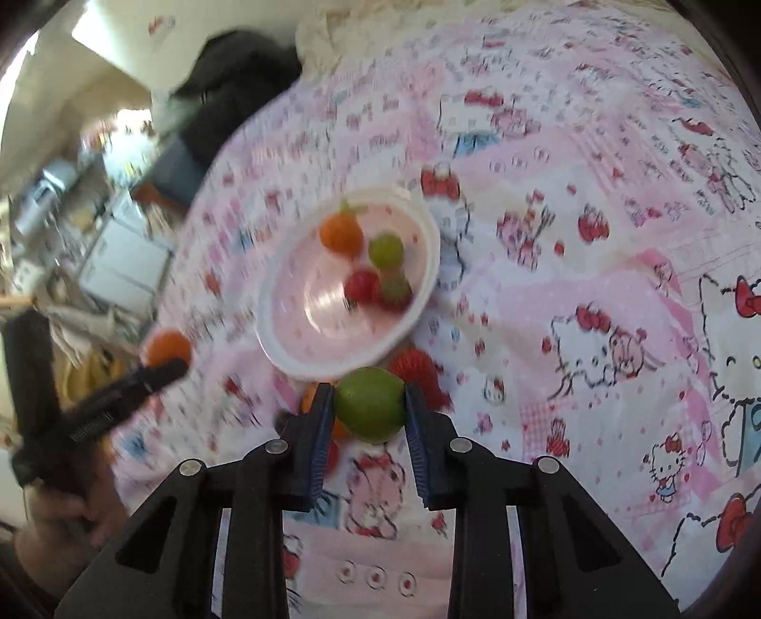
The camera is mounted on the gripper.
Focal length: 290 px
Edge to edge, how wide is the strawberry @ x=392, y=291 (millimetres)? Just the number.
30
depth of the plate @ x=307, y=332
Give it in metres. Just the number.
0.282
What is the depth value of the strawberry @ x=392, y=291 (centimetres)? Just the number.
21.7
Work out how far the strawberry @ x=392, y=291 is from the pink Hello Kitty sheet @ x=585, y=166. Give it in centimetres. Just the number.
19.7
